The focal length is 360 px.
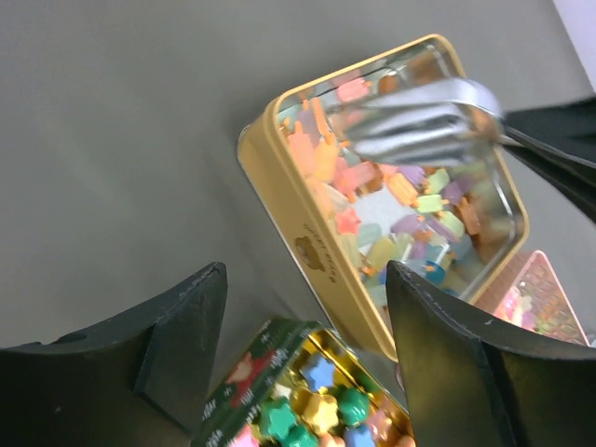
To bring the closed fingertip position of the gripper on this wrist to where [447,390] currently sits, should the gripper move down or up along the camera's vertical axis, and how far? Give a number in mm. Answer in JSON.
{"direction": "down", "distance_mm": 19}

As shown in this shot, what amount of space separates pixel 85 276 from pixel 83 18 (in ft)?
0.472

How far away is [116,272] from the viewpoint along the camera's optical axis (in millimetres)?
194

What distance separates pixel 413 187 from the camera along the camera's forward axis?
0.996 feet

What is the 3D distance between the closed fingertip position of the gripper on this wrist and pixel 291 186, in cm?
7.9

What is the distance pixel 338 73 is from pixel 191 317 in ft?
0.611

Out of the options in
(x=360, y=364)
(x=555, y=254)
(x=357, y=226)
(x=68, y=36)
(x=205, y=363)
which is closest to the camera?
(x=205, y=363)

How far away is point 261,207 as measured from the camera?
0.242 m

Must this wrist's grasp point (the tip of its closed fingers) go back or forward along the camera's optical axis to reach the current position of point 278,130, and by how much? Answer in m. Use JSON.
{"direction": "forward", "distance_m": 0.053}

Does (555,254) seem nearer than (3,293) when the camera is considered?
No

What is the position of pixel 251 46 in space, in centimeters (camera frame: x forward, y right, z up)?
(25.4, -3.6, 12.5)

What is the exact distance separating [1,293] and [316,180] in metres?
0.181

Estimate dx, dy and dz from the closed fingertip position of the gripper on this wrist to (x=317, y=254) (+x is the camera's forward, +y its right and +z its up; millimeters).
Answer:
(79, 8, 0)

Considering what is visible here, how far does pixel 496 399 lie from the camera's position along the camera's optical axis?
0.202ft

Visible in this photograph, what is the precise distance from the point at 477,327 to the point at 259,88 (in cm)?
22.0

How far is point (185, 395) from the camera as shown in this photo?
0.333 feet

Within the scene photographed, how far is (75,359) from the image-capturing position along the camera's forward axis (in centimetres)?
5.4

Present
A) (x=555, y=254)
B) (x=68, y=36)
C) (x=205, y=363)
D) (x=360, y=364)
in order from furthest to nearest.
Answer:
(x=555, y=254), (x=360, y=364), (x=68, y=36), (x=205, y=363)

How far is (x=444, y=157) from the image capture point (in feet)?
0.750

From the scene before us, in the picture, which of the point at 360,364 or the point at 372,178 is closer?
the point at 360,364

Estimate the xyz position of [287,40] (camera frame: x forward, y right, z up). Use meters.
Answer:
(0.270, -0.012, 0.137)

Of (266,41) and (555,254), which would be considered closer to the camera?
(266,41)

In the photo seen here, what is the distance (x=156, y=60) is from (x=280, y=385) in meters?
0.214

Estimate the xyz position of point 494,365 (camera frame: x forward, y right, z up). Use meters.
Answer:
(0.062, 0.033, -0.024)

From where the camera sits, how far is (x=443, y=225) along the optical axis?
1.045ft

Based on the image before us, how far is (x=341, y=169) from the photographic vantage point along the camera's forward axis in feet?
0.865
